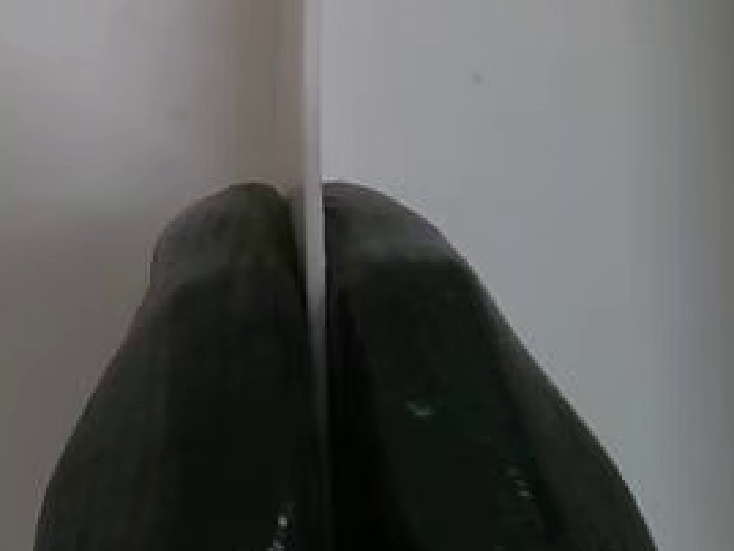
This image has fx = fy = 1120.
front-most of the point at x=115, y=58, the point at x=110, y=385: the point at x=110, y=385
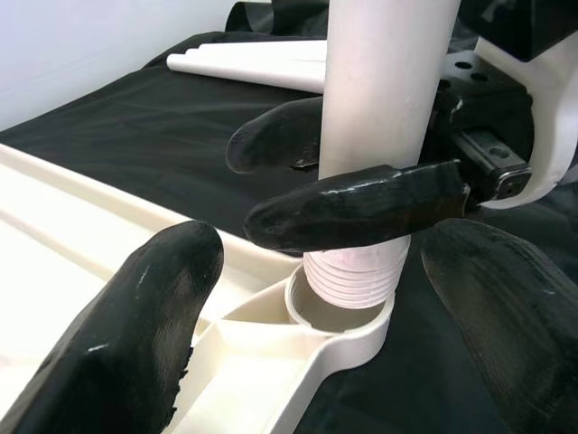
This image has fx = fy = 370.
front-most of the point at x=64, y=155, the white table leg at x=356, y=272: the white table leg at x=356, y=272
